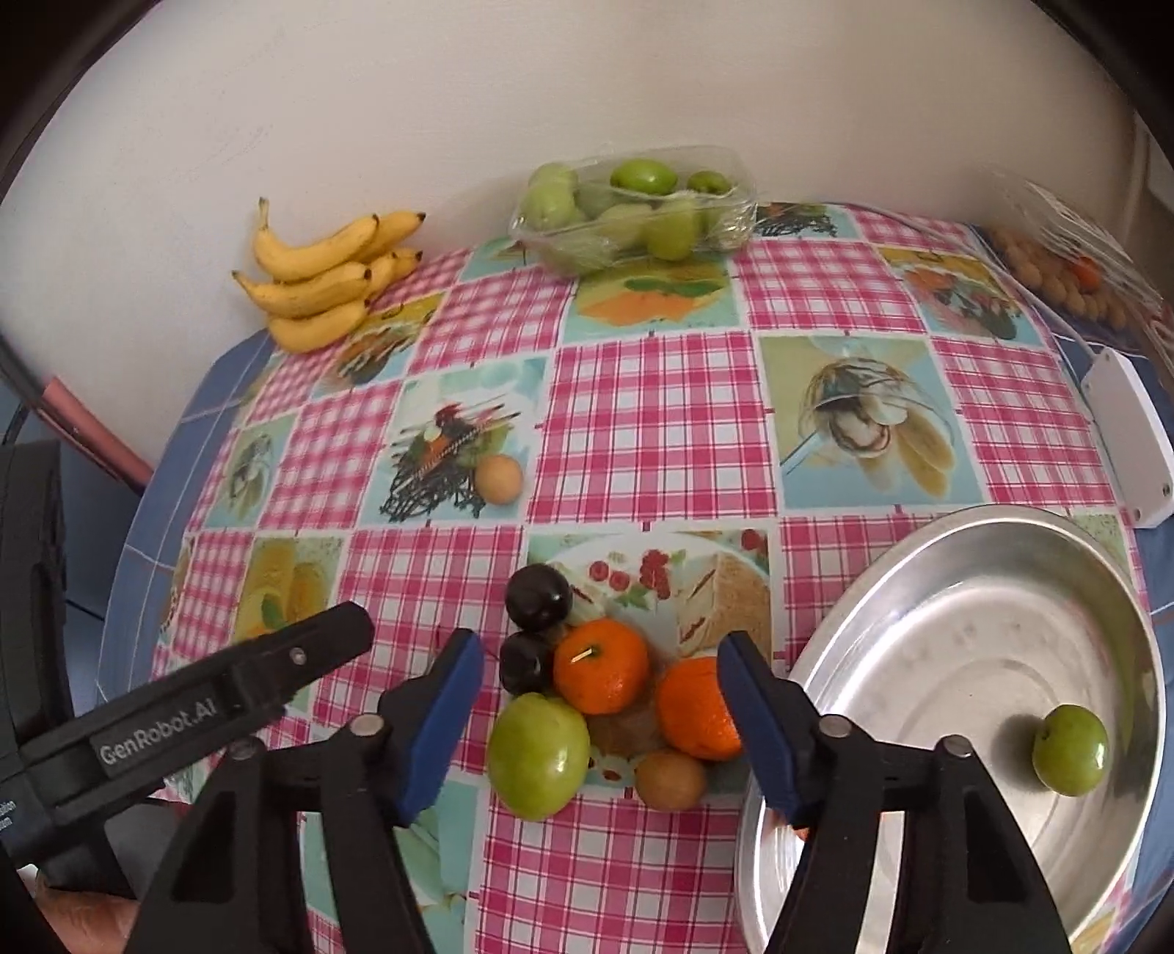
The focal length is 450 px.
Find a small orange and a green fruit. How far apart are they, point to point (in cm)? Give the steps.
Small orange: pixel (601, 664), depth ≈ 15.9 cm
Green fruit: pixel (540, 743), depth ≈ 14.6 cm
Gap across the image ≈ 3.5 cm
Depth gap = 15.9 − 14.6 = 1.3 cm
Total distance = √(gap across the image² + depth gap²) = √(3.5² + 1.3²) = 3.7 cm
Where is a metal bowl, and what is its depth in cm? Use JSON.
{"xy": [952, 604], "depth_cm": 15.1}
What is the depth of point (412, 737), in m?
0.07
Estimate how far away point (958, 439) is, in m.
0.18
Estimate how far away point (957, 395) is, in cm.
19.5
